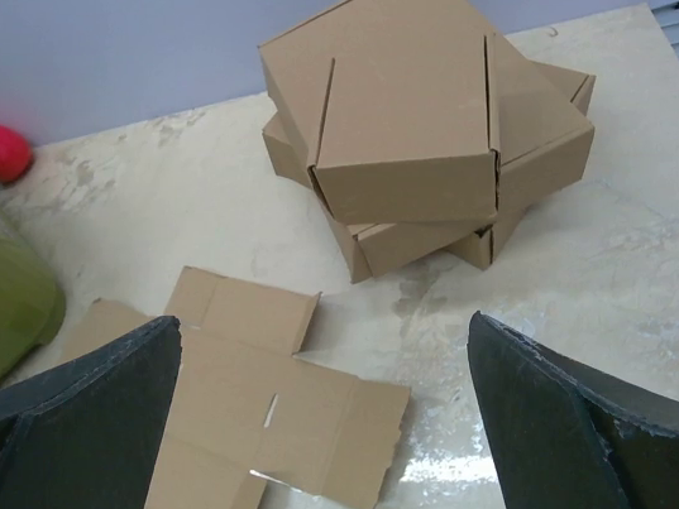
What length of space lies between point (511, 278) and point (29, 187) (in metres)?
0.629

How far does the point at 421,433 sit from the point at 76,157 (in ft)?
1.909

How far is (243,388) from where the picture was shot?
1.450 ft

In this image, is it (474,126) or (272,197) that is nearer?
(474,126)

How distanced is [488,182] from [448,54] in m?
0.091

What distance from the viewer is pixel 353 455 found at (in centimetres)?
39.0

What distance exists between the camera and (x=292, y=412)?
0.420m

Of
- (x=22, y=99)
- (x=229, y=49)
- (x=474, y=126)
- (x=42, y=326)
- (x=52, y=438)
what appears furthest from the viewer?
(x=22, y=99)

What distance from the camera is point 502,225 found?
1.352ft

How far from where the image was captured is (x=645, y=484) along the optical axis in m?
0.067

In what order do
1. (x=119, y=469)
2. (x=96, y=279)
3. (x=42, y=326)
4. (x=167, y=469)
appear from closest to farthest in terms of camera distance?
(x=119, y=469), (x=167, y=469), (x=42, y=326), (x=96, y=279)

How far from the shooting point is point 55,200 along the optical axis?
2.097ft

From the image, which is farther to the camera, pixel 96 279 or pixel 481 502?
pixel 96 279

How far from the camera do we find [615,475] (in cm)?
7.3

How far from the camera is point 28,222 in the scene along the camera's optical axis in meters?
0.630

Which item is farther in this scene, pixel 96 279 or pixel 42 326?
pixel 96 279

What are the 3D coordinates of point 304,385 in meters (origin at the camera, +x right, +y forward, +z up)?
(-0.031, 0.429, -0.114)

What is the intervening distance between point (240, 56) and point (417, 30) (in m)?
0.254

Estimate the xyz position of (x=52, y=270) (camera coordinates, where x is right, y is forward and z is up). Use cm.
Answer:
(-34.0, 57.6, -1.9)

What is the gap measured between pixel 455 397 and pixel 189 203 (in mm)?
366

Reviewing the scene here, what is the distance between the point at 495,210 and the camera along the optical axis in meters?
0.320

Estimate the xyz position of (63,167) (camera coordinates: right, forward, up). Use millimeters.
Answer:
(-379, 671, 120)

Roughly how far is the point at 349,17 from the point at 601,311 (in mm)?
341
